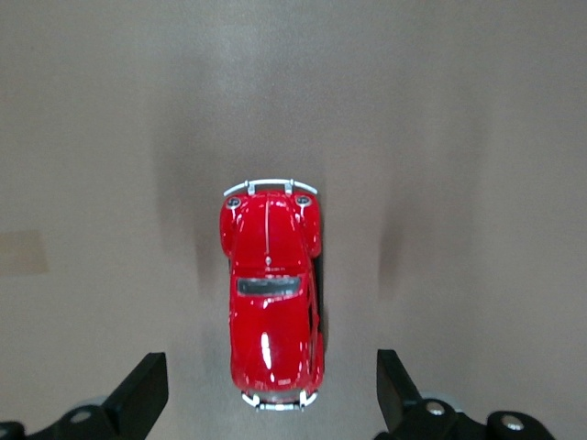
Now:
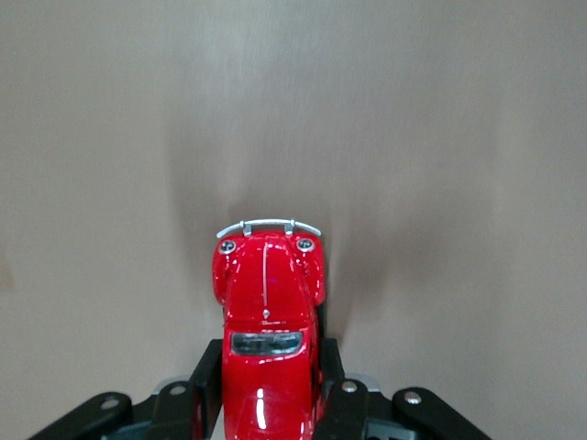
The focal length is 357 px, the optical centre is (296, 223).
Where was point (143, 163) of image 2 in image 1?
[164, 154]
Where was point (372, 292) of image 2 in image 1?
[372, 267]
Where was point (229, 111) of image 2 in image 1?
[242, 106]
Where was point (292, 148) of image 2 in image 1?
[299, 139]
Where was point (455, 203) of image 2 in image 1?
[444, 187]
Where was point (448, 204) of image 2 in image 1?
[438, 187]
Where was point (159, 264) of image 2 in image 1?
[180, 245]
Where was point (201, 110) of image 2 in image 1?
[217, 105]
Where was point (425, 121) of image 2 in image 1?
[417, 113]
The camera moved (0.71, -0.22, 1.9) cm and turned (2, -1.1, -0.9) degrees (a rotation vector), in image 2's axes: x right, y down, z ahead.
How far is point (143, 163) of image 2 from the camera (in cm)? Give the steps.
Same point in image 1: (164, 154)
Lens distortion: small
Without the rotation = (164, 154) rotated by (-2, 1.1, 0.9) degrees = (174, 165)
Parallax in x = 174 − 143 = 31 px
Pixels from centre = 174 − 296 = -122 px
Depth = (focal length × move right − pixels from centre × move ahead) / parallax = (357 × 0.71 − (-122) × 1.9) / 31 = (253.47 − (-231.8)) / 31 = 485.27 / 31 = 15.7 cm
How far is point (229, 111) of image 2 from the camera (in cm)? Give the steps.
Same point in image 1: (242, 106)
Lens distortion: small
Without the rotation = (242, 106) rotated by (-2, 1.1, 0.9) degrees = (251, 119)
Parallax in x = 251 − 229 = 22 px
Pixels from centre = 251 − 296 = -45 px
Depth = (focal length × move right − pixels from centre × move ahead) / parallax = (357 × 0.71 − (-45) × 1.9) / 22 = (253.47 − (-85.5)) / 22 = 338.97 / 22 = 15.4 cm
